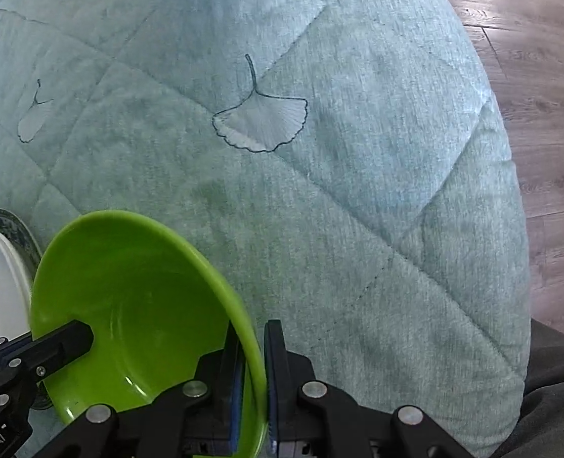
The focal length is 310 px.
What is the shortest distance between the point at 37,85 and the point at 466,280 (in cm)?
32.5

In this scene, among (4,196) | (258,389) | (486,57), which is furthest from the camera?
(4,196)

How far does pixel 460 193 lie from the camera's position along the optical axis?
13.1 centimetres

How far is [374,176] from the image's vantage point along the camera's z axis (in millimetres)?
137

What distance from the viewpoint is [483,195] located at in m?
0.129

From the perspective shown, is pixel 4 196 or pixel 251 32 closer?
pixel 251 32

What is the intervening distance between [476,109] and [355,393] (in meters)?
0.157

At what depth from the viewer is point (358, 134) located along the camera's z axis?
0.138 metres

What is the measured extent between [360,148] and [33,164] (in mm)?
220

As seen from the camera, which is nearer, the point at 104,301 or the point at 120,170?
the point at 104,301

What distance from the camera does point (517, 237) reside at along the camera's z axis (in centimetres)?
12.5

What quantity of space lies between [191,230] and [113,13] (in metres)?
0.183

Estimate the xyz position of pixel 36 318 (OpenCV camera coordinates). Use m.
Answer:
(-0.117, 0.042, 0.110)

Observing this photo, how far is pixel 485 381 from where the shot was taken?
12.6cm

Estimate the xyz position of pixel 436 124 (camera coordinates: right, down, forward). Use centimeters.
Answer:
(7.6, -5.1, 13.2)

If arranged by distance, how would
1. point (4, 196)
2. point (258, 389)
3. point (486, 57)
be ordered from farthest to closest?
1. point (4, 196)
2. point (486, 57)
3. point (258, 389)

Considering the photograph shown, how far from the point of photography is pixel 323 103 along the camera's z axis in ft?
0.463

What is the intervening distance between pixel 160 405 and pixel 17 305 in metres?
0.199

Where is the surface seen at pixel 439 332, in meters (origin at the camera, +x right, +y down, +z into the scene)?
(0.078, 0.049, 0.132)

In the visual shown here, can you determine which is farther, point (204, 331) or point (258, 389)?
point (204, 331)

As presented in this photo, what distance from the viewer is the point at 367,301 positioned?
13.7cm

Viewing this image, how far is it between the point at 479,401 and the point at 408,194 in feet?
0.396

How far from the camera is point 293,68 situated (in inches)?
5.66
